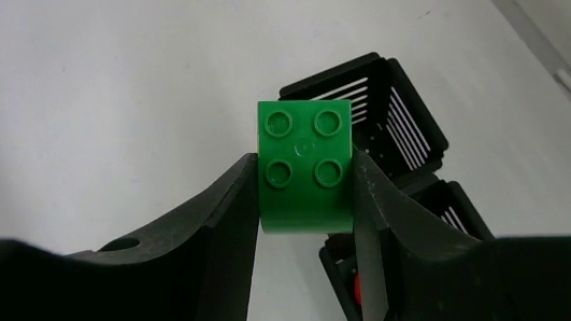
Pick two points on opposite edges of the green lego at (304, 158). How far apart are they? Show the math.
True span ≈ 4.3 cm
Opposite edges: (304, 100), (306, 232)
Span in the image = √((306 − 304)² + (232 − 100)²) = 132 px
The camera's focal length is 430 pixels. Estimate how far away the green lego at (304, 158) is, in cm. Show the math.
Distance from the camera = focal length × true span / span in the image = 430 × 4.3 / 132 = 14.0 cm
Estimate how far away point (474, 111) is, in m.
0.368
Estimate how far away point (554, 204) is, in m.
0.329
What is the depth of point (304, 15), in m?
0.426
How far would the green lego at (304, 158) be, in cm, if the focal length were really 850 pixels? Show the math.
Distance from the camera = focal length × true span / span in the image = 850 × 4.3 / 132 = 27.7 cm
